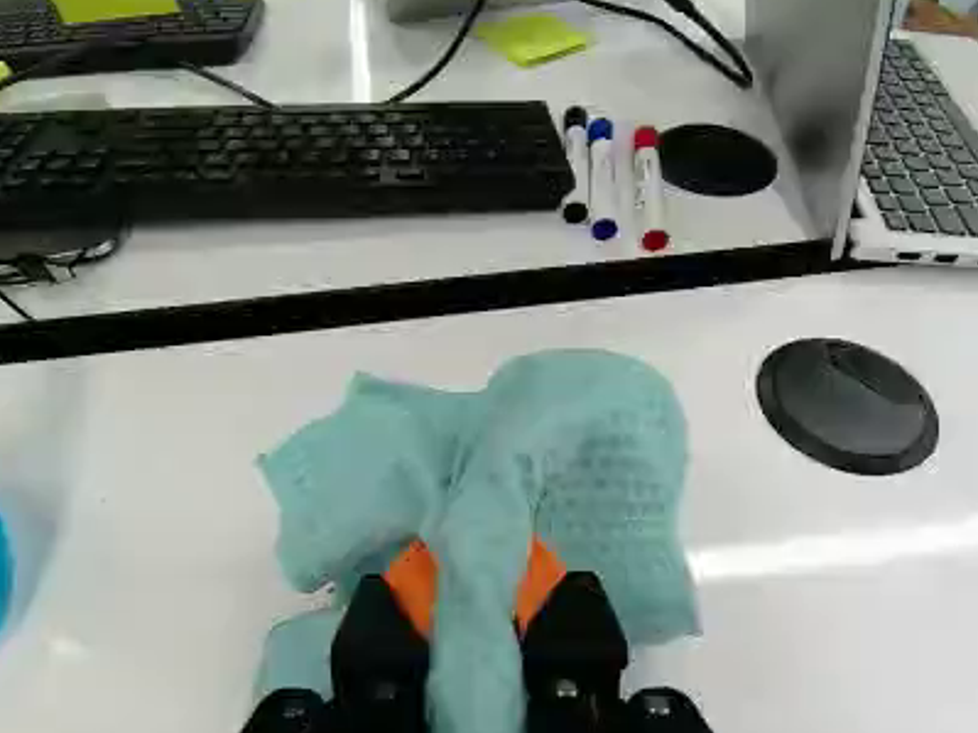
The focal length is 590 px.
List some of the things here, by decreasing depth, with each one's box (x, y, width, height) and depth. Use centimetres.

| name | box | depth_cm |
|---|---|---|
| yellow sticky note | [476, 12, 115, 54] | 51.3 |
| whiteboard marker | [588, 118, 30, 122] | 39.7 |
| whiteboard marker | [632, 127, 37, 126] | 39.3 |
| whiteboard marker | [561, 105, 27, 118] | 37.3 |

